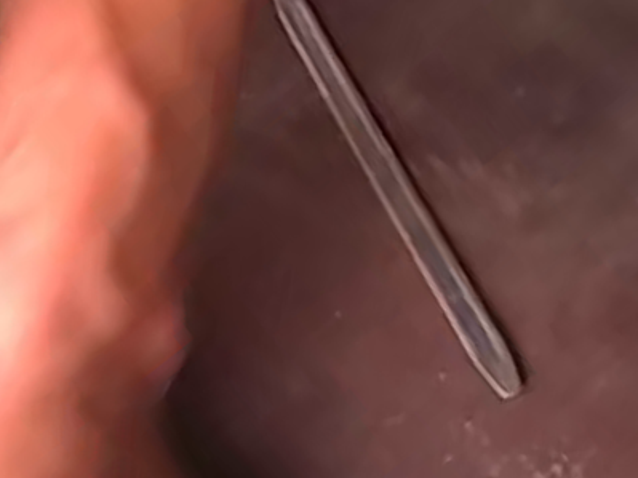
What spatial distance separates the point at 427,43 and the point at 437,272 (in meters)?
0.155

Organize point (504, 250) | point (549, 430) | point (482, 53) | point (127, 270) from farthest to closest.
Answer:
point (482, 53) → point (504, 250) → point (549, 430) → point (127, 270)

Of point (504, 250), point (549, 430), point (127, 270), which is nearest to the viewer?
point (127, 270)

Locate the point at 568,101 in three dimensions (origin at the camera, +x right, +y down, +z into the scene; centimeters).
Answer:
(13.9, -7.6, 65.2)

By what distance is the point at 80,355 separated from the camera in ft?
0.844

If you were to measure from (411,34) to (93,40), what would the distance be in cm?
41.9

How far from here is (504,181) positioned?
613 mm

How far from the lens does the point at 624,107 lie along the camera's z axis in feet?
2.136

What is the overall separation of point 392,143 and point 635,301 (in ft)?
0.506

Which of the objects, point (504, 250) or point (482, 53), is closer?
point (504, 250)

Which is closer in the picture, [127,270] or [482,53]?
[127,270]

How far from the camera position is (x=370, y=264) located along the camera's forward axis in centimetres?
58.4

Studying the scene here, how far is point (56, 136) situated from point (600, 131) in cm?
43.2

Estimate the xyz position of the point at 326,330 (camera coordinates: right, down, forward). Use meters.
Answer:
(0.004, 0.044, 0.562)

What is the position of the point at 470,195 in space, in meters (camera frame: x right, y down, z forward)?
(0.080, -0.022, 0.609)

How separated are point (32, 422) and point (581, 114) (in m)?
0.466

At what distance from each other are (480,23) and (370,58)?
70mm

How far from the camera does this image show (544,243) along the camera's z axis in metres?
0.588

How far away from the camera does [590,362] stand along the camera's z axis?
21.69 inches

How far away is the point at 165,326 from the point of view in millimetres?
276

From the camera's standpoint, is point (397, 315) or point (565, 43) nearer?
point (397, 315)

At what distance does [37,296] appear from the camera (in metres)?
0.254

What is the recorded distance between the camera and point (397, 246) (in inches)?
23.24
